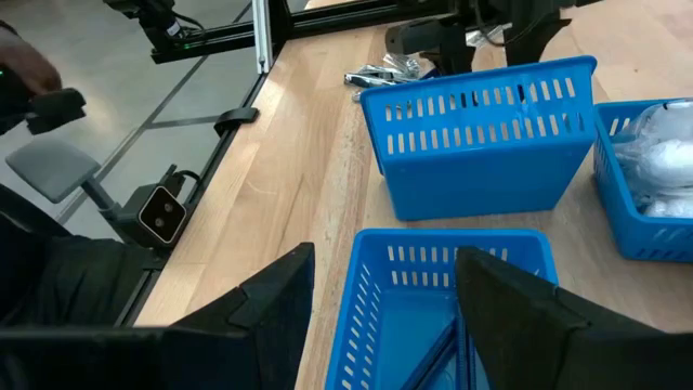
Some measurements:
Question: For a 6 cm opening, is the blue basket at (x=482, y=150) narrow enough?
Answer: no

